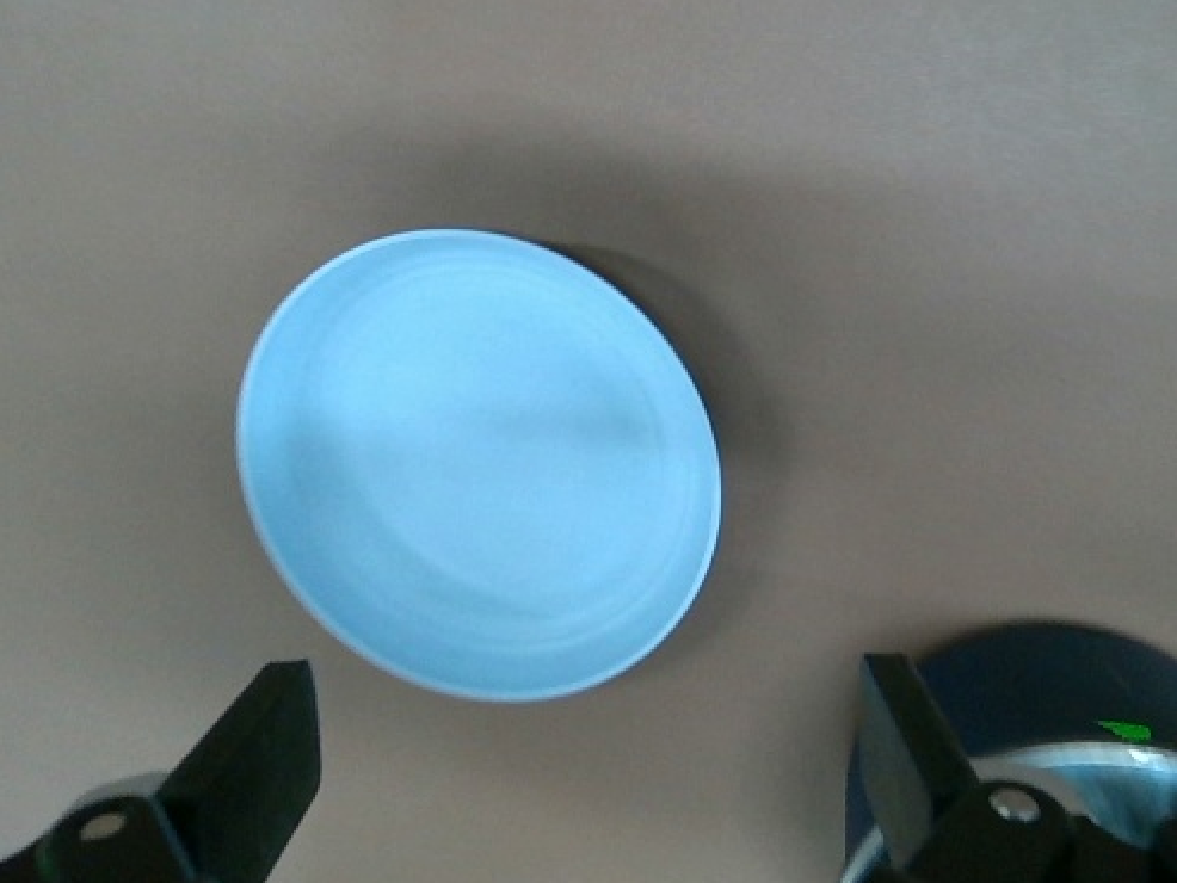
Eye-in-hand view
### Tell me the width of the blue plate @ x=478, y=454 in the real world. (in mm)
194 mm

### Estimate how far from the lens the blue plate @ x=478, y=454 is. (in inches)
15.1 in

